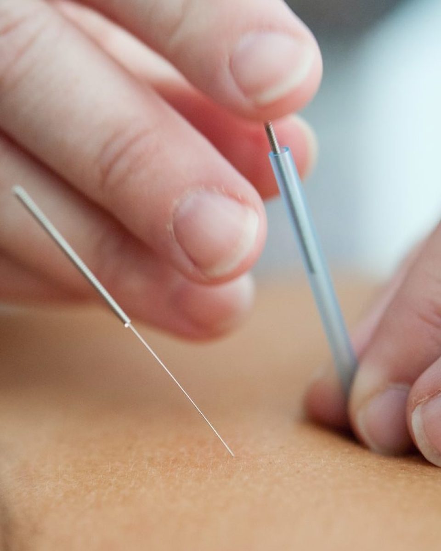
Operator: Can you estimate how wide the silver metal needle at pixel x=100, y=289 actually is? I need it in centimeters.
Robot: 0.1 cm
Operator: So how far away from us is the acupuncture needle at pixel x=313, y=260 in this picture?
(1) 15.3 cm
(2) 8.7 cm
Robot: 1
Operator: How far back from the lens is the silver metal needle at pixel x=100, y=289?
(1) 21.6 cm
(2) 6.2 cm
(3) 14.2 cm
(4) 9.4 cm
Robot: 3
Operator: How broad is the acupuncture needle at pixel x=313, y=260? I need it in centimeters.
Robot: 0.3 cm
